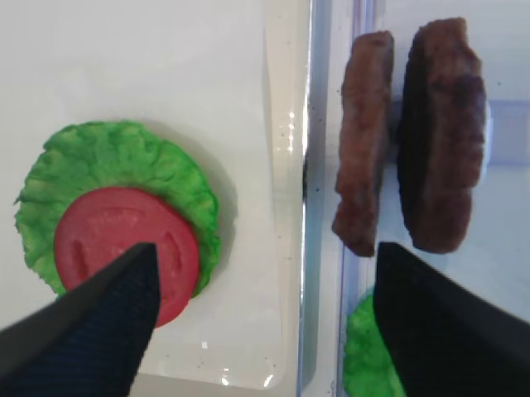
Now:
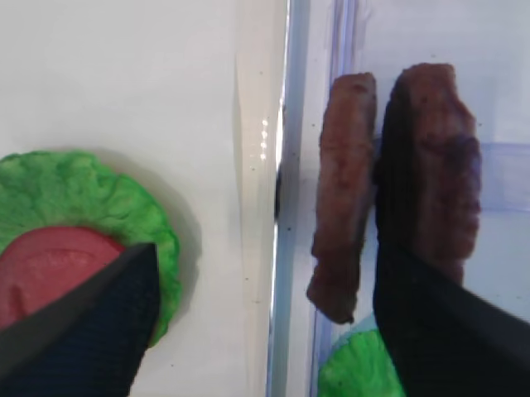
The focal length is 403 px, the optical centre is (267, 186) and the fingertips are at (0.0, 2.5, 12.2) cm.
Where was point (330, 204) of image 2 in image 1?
[351, 145]
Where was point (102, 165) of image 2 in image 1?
[148, 133]
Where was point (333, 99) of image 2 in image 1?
[353, 54]
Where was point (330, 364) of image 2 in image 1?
[357, 313]
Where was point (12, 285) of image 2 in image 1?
[74, 241]
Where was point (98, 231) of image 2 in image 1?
[147, 191]
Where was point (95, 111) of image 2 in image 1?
[140, 85]
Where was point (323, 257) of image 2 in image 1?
[345, 193]
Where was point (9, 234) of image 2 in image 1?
[69, 197]
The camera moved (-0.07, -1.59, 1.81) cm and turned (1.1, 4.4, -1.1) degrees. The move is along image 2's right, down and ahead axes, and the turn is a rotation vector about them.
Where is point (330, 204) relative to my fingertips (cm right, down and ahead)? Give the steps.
Same point in image 1: (351, 145)
Lens distortion: small
Corrected for the turn = (351, 145) rotated by (-1.1, -4.4, 1.1) degrees = (320, 155)
Shift in y = 155 - 204 = -49 px
Pixels from centre = 155 - 186 = -31 px
Depth = (focal length * move down - pixels from centre * move ahead) / shift = (403 * (-1.59) - (-31) * 1.81) / (-49) = (-640.77 - (-56.11)) / (-49) = -584.66 / (-49) = 11.9 cm
Right of the camera = (x - centre x) * depth / focal length = (330 - 267) * 11.9 / 403 = 1.9 cm
Down from the camera = (y - centre y) * depth / focal length = (204 - 186) * 11.9 / 403 = 0.5 cm
From the fingertips = (right, down, depth) - fingertips = (1.9, 0.5, 11.9) - (0.0, 2.5, 12.2) = (1.9, -2.0, -0.3) cm
Between the fingers? no
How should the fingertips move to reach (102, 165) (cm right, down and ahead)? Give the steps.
Same point in image 1: (148, 133)
Lens distortion: small
Corrected for the turn = (148, 133) rotated by (-1.1, -4.4, 1.1) degrees = (115, 137)
Shift in y = 137 - 165 = -28 px
Pixels from centre = 137 - 186 = -49 px
Depth = (focal length * move down - pixels from centre * move ahead) / shift = (403 * (-1.59) - (-49) * 1.81) / (-28) = (-640.77 - (-88.69)) / (-28) = -552.08 / (-28) = 19.7 cm
Right of the camera = (x - centre x) * depth / focal length = (102 - 267) * 19.7 / 403 = -8.1 cm
Down from the camera = (y - centre y) * depth / focal length = (165 - 186) * 19.7 / 403 = -1.0 cm
From the fingertips = (right, down, depth) - fingertips = (-8.1, -1.0, 19.7) - (0.0, 2.5, 12.2) = (-8.1, -3.5, 7.5) cm
Between the fingers? no
